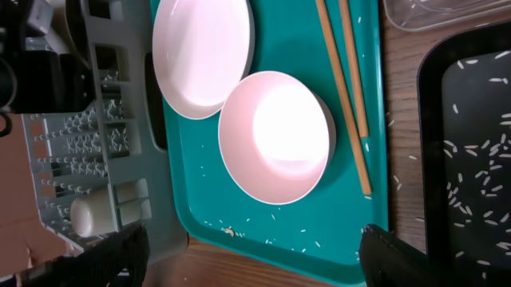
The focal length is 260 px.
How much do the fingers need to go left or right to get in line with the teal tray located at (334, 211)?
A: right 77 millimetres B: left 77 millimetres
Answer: A
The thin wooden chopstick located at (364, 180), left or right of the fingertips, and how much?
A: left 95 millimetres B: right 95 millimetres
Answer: B
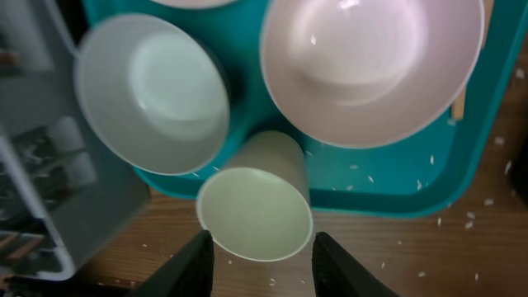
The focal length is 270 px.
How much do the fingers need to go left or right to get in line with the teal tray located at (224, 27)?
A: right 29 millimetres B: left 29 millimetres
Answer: B
